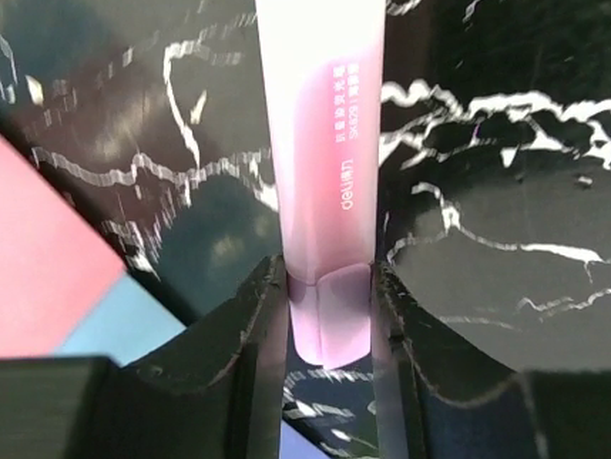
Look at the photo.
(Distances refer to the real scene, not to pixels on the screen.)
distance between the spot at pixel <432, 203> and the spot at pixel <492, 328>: 5.0 cm
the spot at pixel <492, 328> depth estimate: 17.0 cm
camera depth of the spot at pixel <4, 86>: 19.2 cm
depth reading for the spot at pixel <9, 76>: 18.7 cm
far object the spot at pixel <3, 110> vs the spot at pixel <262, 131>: the spot at pixel <3, 110>
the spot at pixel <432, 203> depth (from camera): 14.8 cm
